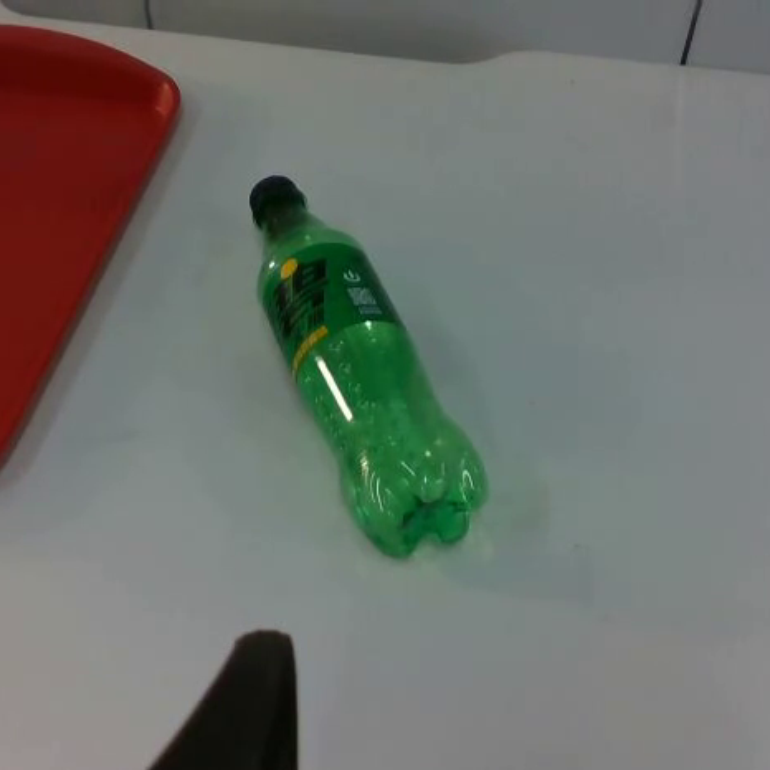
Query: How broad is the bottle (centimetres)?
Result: 6
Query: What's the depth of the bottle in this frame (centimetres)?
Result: 44
